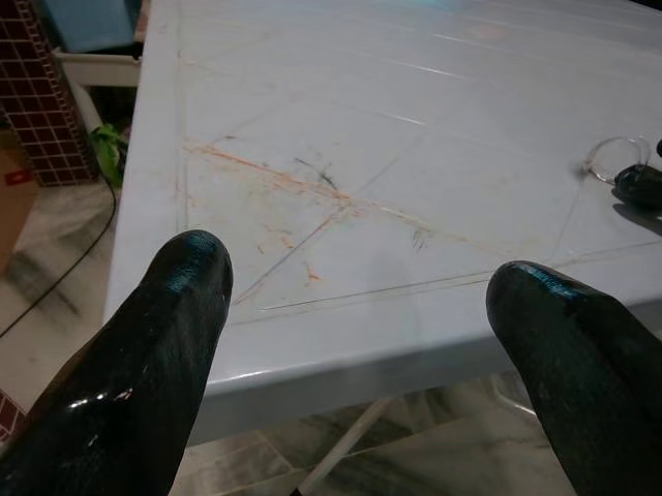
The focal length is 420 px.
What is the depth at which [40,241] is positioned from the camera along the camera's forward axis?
3.593 feet

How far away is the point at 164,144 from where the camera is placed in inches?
10.53

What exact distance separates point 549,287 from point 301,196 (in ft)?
0.562

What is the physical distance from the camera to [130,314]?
67mm

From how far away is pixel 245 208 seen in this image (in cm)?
22.8

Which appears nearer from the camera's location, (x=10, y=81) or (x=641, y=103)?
(x=641, y=103)

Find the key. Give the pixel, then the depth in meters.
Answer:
[633,178], 0.251 meters

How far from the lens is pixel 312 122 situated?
30.2 cm

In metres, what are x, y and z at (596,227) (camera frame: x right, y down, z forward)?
(0.148, -0.012, 0.236)

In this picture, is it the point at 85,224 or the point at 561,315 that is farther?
the point at 85,224

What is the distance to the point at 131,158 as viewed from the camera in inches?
9.99

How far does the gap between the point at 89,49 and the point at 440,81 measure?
1043 millimetres

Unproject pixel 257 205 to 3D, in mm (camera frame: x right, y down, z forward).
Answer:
(-43, -24, 231)

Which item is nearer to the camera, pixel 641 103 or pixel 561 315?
pixel 561 315

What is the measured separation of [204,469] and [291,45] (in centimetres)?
73.6

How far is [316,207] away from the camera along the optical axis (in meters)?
0.233

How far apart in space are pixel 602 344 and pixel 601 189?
0.240 metres

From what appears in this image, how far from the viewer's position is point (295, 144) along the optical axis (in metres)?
0.278
